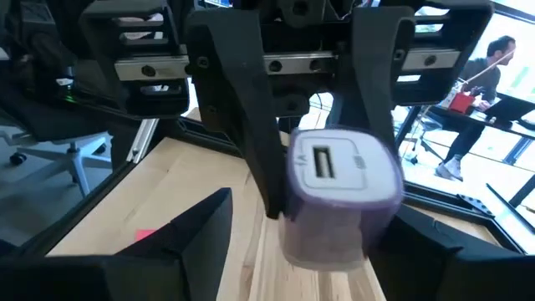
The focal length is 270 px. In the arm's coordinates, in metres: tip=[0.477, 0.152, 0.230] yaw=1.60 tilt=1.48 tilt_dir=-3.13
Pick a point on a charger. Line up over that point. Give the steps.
Charger: pixel (344, 171)
Spot straight below the gripper: below the image
Offset right in the image ≈ 0.000 m
Offset up in the image ≈ -0.030 m (measured parallel to the ground, though from here the point appears above the landing spot)
Image right, in the arm's axes = (cos(yaw), sin(yaw)) = (cos(1.60), sin(1.60)) = (-0.029, 1.000)
Image up, in the arm's axes = (-sin(yaw), cos(yaw)) = (-1.000, -0.029)
Move = offset right · image right + offset up · image up = 0.000 · (-0.029, 1.000) + (-0.030) · (-1.000, -0.029) = (0.030, 0.001) m
Target = tip + move = (0.477, 0.152) + (0.030, 0.001) = (0.507, 0.153) m
Distance to move = √(0.030² + 0.001²) = 0.030 m
Lined up to begin with (within 0.02 m)? 0.030 ≥ 0.02, so no
